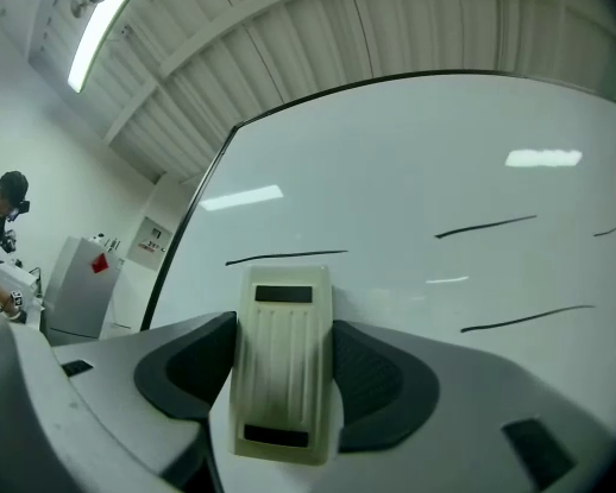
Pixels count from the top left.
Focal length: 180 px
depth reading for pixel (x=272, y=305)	7.5 cm
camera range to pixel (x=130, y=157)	147.8 cm
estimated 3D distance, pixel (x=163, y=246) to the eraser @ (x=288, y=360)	257.6 cm
